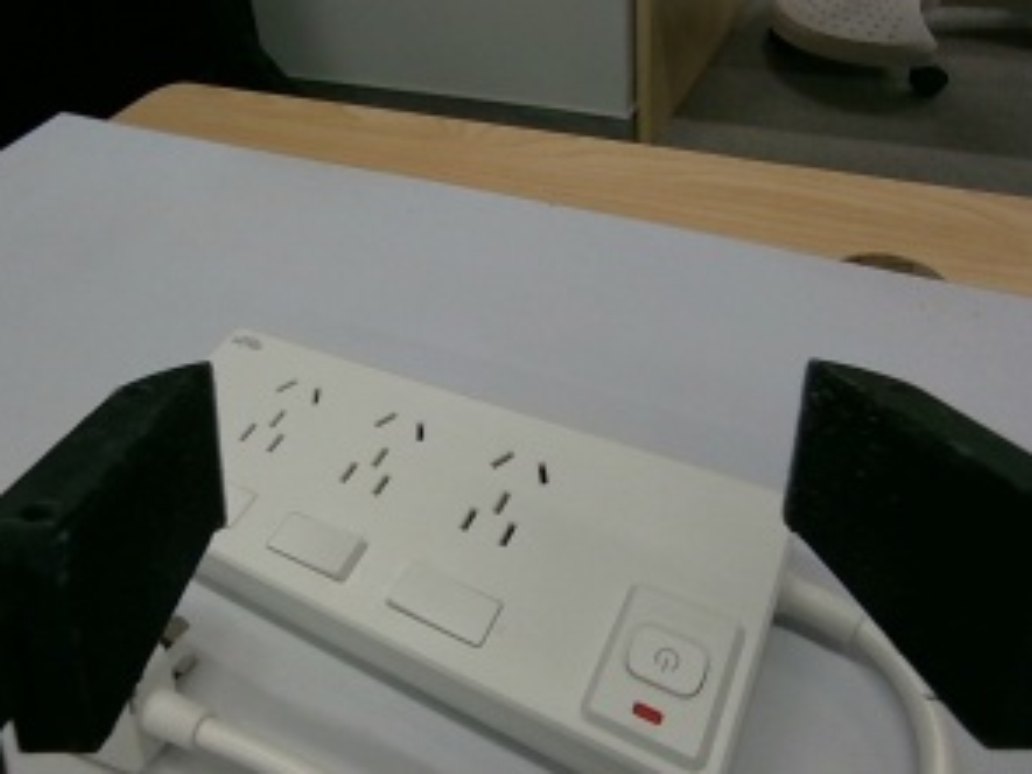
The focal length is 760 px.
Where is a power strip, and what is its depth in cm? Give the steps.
Location: (526, 565)
Edge pixels: (429, 696), (515, 415)
Size in pixels = √((515 − 429)² + (696 − 415)²) = 294 px
Physical size ≈ 8.8 cm
Distance = focal length × physical size ÷ size in pixels = 760 × 8.8 ÷ 294 = 22.7 cm
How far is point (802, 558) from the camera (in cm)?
22.2
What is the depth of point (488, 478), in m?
0.232
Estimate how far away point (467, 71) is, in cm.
157.0
